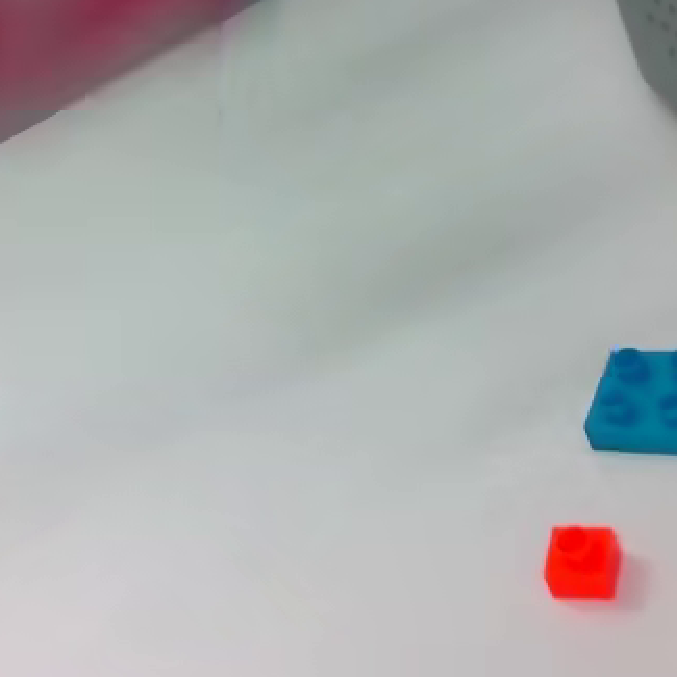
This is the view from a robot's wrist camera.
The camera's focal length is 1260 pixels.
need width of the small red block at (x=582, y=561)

19 mm.

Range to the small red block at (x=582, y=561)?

317 mm.

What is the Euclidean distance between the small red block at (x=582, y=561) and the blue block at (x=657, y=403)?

53 mm.

